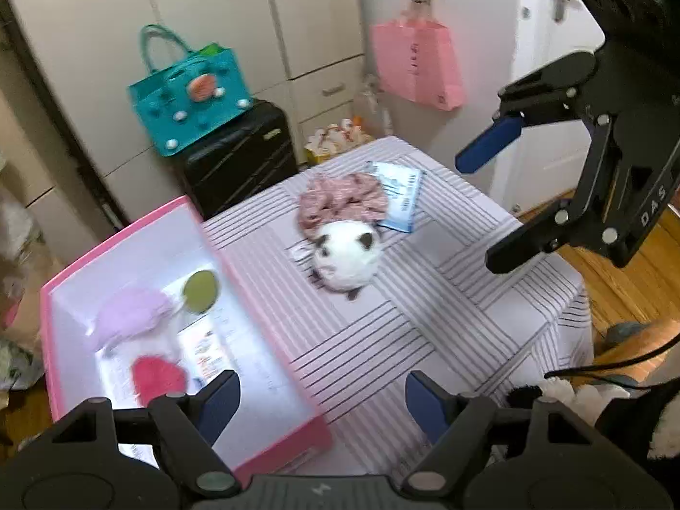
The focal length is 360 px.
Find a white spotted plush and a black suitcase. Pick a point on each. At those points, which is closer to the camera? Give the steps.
White spotted plush: at (348, 248), depth ≈ 34.4 cm
Black suitcase: at (248, 154), depth ≈ 93.2 cm
Depths: 34.4 < 93.2
Closer: white spotted plush
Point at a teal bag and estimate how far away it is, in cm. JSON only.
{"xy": [182, 102], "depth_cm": 75.9}
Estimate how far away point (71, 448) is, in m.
0.06
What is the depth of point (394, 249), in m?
0.42
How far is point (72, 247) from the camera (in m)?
1.07
